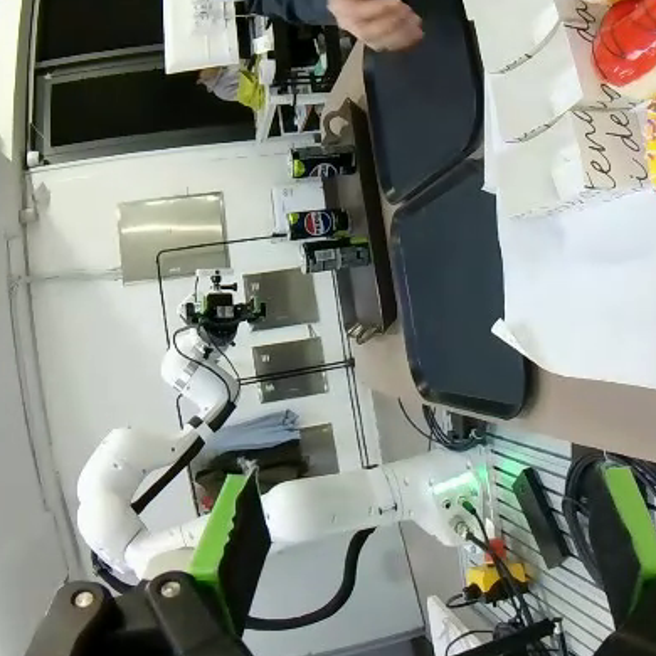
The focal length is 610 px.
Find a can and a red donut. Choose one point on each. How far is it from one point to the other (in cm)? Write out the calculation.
Can: at (313, 160), depth ~ 97.3 cm
Red donut: at (653, 37), depth ~ 27.1 cm
Gap across the image ~ 30.0 cm
Depth gap = 97.3 - 27.1 = 70.2 cm
Straight-line distance = sqrt(gap across the image**2 + depth gap**2) = sqrt(30.0**2 + 70.2**2) = 76.3 cm
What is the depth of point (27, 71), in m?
2.886
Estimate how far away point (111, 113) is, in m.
3.137
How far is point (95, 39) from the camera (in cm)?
310.3
